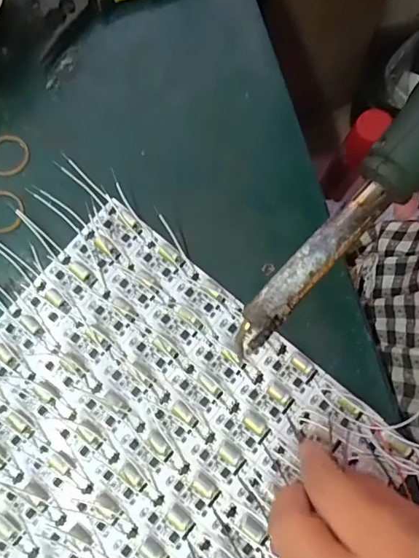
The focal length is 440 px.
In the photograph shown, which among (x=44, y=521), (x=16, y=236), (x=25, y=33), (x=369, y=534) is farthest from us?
(x=25, y=33)

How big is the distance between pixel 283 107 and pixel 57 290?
7.52 inches

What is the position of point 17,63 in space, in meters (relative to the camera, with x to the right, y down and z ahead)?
(-0.135, -0.151, 0.309)

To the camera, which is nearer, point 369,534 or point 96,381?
point 369,534

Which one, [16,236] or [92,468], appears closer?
[92,468]

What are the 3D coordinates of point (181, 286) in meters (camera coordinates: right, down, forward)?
(-0.018, 0.005, 0.276)

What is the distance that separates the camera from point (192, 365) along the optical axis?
10.51 inches

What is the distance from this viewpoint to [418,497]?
24.6 cm

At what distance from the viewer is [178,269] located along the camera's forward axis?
28.0cm

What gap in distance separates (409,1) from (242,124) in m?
0.80

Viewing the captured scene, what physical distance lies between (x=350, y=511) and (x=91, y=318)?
0.17m

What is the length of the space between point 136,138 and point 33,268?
110 millimetres

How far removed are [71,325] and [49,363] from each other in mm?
26

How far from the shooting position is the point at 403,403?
282mm

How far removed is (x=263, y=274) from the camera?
285 millimetres

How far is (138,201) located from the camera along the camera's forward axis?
29.1 cm

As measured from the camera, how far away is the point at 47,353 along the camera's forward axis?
0.27 meters

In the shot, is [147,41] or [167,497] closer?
[167,497]

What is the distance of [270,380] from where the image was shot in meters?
0.27

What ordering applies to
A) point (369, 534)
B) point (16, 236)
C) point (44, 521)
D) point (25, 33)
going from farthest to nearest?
point (25, 33) > point (16, 236) > point (44, 521) > point (369, 534)

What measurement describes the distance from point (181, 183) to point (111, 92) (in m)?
0.09

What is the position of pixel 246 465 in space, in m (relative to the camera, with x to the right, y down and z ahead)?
(0.021, 0.108, 0.255)

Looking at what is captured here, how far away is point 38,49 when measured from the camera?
1.016ft
